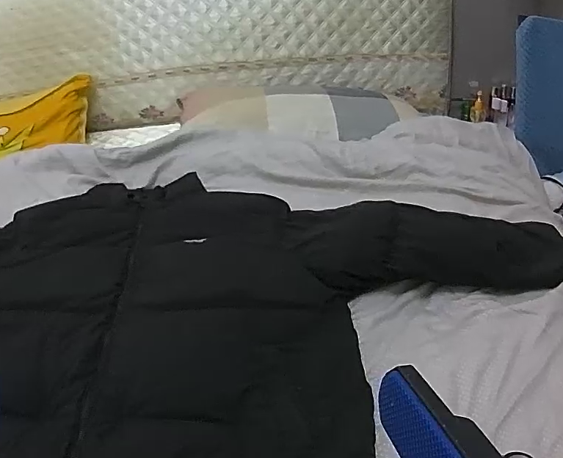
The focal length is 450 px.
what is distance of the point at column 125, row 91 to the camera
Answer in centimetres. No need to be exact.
128 cm or so.

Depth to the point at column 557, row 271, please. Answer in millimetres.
Roughly 596 mm.

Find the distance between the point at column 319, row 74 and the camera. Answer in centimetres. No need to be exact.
Somewhere near 132 cm.

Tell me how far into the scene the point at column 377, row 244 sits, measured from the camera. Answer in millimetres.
The depth is 614 mm.

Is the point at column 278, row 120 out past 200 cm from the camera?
No.

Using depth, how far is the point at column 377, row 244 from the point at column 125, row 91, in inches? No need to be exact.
The distance is about 40 in.

